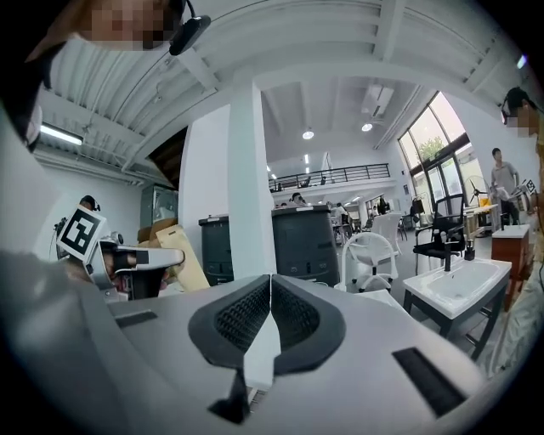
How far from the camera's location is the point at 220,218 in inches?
42.67

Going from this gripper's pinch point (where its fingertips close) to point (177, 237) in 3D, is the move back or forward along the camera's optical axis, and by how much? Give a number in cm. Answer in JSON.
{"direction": "forward", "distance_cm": 7.8}

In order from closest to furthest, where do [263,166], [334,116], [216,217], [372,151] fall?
[263,166] < [216,217] < [334,116] < [372,151]

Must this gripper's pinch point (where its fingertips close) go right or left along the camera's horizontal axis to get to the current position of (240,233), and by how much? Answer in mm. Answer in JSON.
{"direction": "left", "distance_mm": 170}

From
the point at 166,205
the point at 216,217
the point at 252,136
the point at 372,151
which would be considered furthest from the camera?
the point at 372,151

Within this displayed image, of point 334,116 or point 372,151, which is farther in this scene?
point 372,151

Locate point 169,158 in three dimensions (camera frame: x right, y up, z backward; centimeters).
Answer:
(-202.2, 110.9, -201.4)

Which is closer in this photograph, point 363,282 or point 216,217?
point 216,217

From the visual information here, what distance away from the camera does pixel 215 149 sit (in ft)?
5.671

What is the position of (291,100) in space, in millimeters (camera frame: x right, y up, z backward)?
(728, 4218, -3797)

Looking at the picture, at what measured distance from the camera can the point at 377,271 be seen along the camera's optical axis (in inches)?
53.62

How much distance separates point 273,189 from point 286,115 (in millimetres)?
3615

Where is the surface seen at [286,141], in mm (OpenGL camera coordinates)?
(678, 3612, -5811)

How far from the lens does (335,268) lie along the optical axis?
0.913 metres

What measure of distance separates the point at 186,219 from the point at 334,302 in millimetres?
1462

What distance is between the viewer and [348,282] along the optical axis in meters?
1.501

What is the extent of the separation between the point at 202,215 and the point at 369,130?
7.458 metres

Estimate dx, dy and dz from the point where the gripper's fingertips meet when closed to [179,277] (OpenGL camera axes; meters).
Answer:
(-0.146, -0.051, -0.067)

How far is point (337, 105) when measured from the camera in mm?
3759

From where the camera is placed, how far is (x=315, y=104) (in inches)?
151.83

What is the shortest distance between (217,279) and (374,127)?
304.11 inches

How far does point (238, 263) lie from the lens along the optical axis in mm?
701

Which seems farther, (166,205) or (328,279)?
(166,205)

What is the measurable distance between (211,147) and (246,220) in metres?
1.567

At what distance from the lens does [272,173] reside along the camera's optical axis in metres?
6.999

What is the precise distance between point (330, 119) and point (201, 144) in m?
5.556

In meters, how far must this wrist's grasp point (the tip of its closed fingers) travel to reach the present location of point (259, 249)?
0.590
